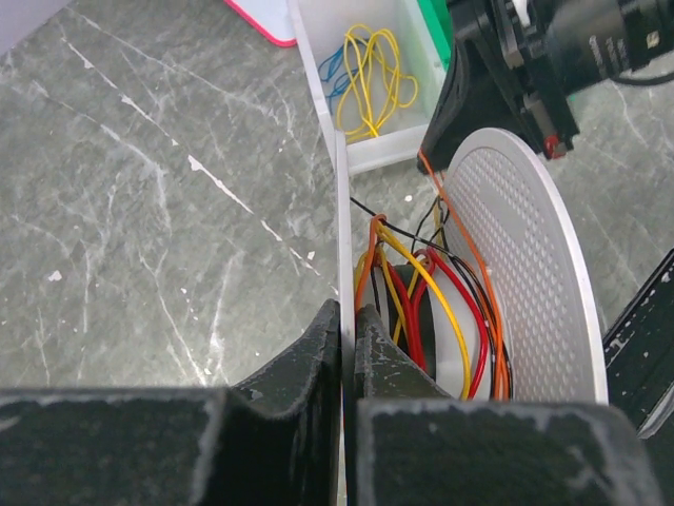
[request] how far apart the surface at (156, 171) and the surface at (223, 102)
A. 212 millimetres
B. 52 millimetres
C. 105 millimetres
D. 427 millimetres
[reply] C
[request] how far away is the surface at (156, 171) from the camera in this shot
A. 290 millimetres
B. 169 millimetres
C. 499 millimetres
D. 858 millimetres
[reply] C
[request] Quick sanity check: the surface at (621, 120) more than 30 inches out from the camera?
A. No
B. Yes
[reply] A
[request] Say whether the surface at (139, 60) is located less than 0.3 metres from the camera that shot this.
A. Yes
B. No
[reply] B
